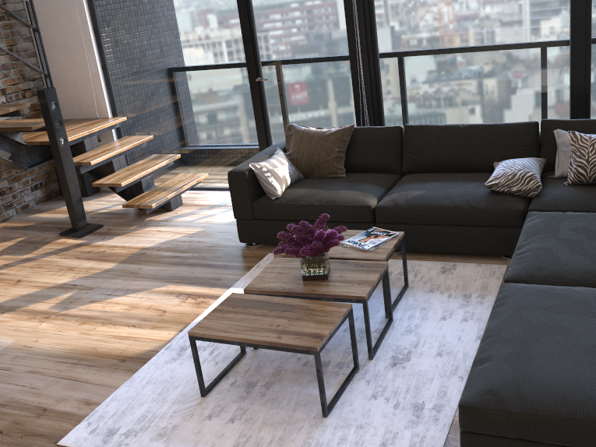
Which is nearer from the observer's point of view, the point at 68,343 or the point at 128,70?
the point at 68,343

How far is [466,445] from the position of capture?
2.45 metres

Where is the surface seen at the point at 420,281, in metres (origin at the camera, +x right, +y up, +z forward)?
(0.73, -0.35, 4.12)

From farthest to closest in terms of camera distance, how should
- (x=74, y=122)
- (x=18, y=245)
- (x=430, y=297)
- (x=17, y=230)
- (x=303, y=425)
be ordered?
1. (x=74, y=122)
2. (x=17, y=230)
3. (x=18, y=245)
4. (x=430, y=297)
5. (x=303, y=425)

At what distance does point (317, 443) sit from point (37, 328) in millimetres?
2176

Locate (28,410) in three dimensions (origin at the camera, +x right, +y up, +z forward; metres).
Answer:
(-1.29, -0.90, 3.39)

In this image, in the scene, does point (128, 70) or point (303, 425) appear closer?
point (303, 425)

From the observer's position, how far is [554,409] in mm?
2290

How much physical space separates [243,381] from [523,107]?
311 cm

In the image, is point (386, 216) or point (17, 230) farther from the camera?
point (17, 230)

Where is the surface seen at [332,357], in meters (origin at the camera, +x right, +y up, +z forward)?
(0.17, -0.67, 3.45)

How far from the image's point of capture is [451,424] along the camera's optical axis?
2838 millimetres

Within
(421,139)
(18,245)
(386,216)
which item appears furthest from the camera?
(18,245)

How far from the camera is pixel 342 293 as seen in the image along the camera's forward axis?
10.9 ft

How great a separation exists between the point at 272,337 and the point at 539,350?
43.7 inches

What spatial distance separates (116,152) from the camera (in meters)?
6.08

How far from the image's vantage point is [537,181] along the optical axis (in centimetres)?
419

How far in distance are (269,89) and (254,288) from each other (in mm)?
2860

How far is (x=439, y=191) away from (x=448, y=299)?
0.89 meters

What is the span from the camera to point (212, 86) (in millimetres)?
6151

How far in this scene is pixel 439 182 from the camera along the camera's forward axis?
4656mm

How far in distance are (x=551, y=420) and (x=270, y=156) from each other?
325 centimetres

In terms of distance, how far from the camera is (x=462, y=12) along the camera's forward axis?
199 inches
